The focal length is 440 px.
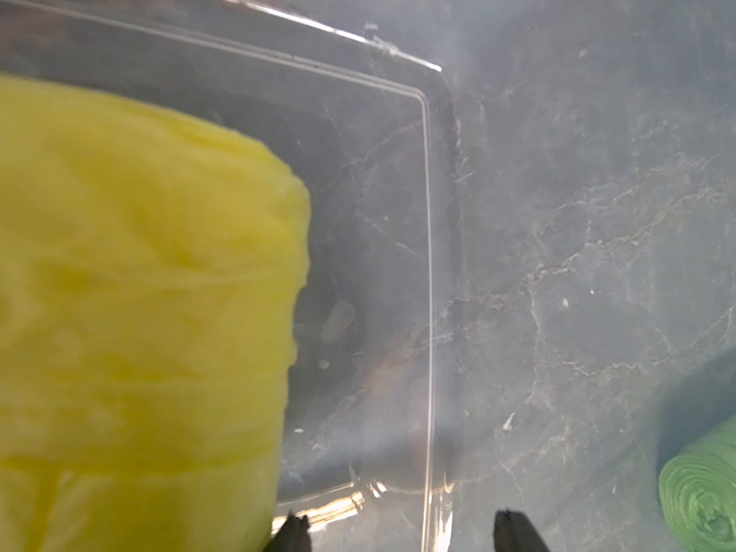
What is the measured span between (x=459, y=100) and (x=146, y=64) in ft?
0.281

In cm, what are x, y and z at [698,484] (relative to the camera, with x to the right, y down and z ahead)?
(14.2, 8.4, 17.6)

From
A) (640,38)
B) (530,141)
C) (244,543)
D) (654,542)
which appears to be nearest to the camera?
(244,543)

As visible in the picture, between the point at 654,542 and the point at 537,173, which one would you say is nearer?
the point at 537,173

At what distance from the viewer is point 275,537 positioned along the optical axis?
0.271 feet

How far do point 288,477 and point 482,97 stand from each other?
12.3 cm

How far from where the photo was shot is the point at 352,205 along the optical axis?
126 mm

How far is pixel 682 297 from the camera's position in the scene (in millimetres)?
192

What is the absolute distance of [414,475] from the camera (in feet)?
0.457

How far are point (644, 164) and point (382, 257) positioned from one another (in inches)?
4.95

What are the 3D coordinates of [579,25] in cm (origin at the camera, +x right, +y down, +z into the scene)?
(7.7, -8.4, 15.7)

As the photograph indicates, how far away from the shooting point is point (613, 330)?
6.84 inches

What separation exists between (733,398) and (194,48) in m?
0.279

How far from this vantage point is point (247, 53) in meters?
0.114

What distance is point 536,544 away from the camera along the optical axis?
7.8cm

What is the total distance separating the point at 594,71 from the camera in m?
0.162

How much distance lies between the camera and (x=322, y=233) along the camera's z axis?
0.403 ft

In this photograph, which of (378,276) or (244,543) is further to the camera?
(378,276)

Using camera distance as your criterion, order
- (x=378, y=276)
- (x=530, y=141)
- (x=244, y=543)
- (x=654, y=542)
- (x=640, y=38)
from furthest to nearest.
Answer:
1. (x=654, y=542)
2. (x=640, y=38)
3. (x=530, y=141)
4. (x=378, y=276)
5. (x=244, y=543)

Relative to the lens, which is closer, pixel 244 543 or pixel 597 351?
pixel 244 543

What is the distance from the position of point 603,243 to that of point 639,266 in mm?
25

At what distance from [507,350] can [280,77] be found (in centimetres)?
10.8

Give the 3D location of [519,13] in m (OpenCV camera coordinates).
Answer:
(0.051, -0.081, 0.146)
